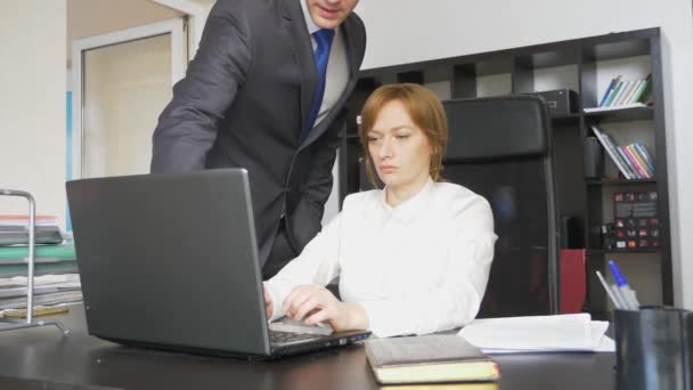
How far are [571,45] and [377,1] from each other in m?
1.50

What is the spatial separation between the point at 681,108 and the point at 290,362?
363cm

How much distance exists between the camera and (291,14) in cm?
161

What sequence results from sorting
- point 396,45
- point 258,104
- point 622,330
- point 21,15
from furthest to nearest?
point 396,45
point 21,15
point 258,104
point 622,330

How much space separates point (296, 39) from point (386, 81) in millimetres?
2965

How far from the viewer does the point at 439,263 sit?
143cm

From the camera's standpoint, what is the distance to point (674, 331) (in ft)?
1.99

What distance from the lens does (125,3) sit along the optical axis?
5.48m

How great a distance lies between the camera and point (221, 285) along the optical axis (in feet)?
2.63

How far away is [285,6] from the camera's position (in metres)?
1.61

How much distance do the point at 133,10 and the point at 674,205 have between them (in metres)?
4.20

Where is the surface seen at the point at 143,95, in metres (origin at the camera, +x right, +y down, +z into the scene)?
(-1.61, -0.79, 5.54)

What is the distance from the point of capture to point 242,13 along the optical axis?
1.55m

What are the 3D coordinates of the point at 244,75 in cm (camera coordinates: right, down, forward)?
(-23, -27, 159)

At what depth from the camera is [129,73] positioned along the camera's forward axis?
17.7ft

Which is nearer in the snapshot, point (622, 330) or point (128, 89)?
point (622, 330)

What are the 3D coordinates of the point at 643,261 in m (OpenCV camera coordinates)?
(1.68, 0.38, 3.96)

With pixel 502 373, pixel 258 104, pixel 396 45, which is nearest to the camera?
pixel 502 373

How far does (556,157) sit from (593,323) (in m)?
3.20

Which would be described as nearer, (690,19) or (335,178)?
(690,19)

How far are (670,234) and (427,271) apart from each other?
2687mm

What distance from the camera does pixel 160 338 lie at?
0.89 meters

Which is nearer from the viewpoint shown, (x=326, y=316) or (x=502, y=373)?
(x=502, y=373)
